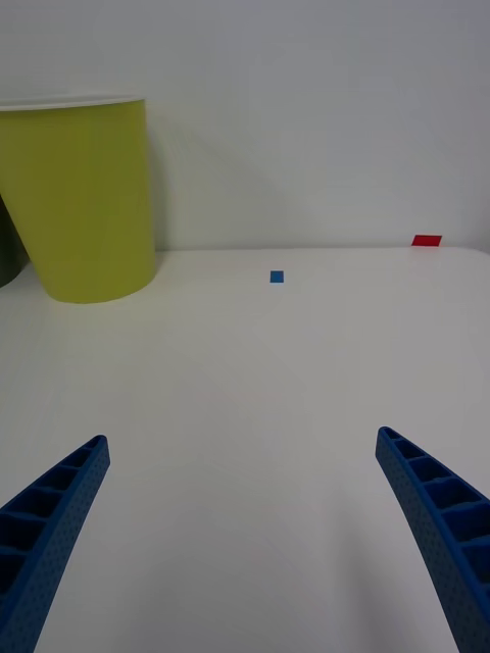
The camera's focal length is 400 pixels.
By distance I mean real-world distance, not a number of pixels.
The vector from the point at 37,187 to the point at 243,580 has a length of 415 millimeters.
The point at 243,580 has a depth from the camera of 235 millimeters.
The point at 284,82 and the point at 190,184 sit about 189 millimeters from each other.
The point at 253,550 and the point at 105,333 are 299 millimeters apart.
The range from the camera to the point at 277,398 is 364 millimeters.
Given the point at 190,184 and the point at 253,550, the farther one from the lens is the point at 190,184.
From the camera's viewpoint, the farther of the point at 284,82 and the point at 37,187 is the point at 284,82.
